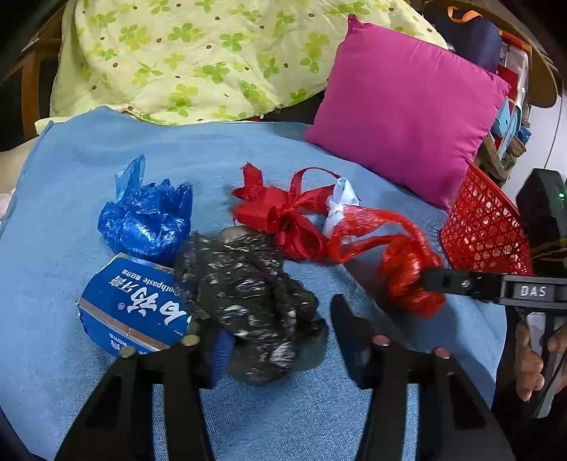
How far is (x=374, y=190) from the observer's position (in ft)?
1.15

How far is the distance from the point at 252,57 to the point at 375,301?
0.89 metres

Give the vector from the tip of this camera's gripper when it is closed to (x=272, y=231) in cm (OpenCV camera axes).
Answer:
(-0.8, -4.4, 4.1)

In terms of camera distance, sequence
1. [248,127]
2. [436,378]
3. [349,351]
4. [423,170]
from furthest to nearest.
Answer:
[248,127] → [423,170] → [349,351] → [436,378]

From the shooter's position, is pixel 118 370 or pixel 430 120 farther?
pixel 430 120

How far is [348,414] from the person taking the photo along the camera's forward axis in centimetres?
11.2

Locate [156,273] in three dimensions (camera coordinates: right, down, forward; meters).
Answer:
(-0.086, 0.020, 0.129)

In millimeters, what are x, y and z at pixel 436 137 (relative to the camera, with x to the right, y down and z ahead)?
(280, -194, 290)

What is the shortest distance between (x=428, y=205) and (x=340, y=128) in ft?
0.82

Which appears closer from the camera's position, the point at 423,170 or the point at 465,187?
the point at 465,187

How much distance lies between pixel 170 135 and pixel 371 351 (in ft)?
1.63

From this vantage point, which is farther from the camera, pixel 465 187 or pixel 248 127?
pixel 248 127

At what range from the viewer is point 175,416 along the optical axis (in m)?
0.04

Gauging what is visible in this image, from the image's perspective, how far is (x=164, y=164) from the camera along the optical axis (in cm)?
29.2

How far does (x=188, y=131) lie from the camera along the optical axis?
0.42m

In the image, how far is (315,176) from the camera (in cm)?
33.4

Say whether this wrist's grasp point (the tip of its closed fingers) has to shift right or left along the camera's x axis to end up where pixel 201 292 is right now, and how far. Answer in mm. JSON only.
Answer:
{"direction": "left", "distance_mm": 42}

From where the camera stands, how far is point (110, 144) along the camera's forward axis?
297 millimetres

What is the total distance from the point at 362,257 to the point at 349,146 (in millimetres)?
296

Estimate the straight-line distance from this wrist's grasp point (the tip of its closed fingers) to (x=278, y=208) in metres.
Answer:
0.10

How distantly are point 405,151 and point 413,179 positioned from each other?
63 millimetres

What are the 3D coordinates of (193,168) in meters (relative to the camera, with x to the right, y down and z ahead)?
(-0.134, -0.112, 0.293)

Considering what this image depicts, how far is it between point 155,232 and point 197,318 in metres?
0.07

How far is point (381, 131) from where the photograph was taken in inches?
13.67

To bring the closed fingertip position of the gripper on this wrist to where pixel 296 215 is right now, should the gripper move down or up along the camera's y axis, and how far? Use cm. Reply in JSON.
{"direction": "up", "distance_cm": 6.0}

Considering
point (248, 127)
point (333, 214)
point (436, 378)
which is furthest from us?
point (248, 127)

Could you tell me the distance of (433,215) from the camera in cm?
35.9
